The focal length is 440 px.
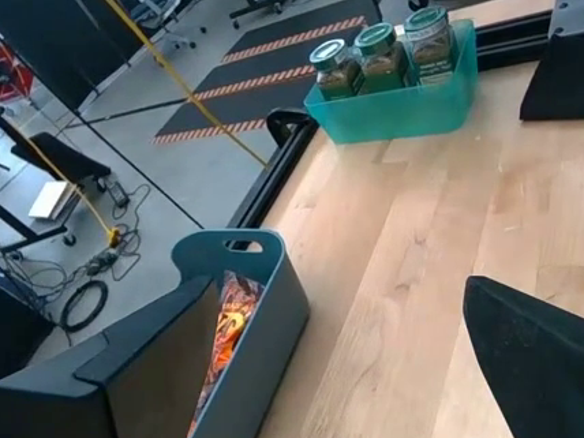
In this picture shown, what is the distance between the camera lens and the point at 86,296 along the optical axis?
7.590 ft

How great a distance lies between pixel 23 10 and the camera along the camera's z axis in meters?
4.84

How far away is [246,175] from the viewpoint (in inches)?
96.04

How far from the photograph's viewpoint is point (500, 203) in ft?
1.26

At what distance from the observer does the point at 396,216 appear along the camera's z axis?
43.5cm

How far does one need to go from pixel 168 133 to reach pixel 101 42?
9.686ft

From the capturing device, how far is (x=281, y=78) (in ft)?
10.29

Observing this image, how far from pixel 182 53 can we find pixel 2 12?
1.88 meters

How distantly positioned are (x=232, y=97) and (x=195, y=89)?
678 millimetres

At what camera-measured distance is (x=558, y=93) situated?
1.397 feet

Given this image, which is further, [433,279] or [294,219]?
[294,219]

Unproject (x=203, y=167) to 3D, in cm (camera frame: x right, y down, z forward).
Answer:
(-54.3, -32.0, 275.1)

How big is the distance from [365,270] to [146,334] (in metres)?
0.34

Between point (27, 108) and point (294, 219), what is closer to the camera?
point (294, 219)

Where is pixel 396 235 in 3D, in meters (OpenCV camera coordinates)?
(0.099, 0.016, 0.418)

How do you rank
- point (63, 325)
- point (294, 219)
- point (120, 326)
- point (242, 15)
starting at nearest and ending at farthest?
point (120, 326) → point (294, 219) → point (63, 325) → point (242, 15)

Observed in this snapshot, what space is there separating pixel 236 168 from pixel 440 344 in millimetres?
2289

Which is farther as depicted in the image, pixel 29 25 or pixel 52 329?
pixel 29 25

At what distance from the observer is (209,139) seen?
2985 mm

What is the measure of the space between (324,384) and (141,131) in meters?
3.77

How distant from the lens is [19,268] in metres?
2.95

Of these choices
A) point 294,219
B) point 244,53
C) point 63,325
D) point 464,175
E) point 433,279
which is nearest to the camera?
point 433,279

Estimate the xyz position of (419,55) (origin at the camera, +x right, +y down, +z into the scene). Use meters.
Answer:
(0.134, -0.172, 0.464)
